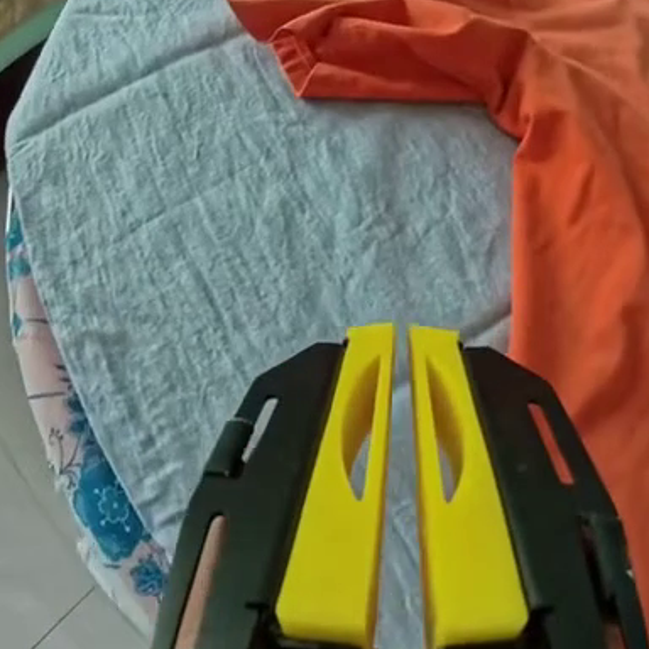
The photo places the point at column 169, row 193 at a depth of 0.324 metres.
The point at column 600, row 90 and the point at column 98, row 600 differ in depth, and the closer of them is the point at column 600, row 90.
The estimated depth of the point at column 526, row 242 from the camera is 0.298 metres.
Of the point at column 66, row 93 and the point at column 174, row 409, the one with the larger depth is the point at column 66, row 93.
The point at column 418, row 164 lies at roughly 0.331 metres from the camera.
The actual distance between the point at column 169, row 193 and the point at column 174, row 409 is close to 0.151 metres.
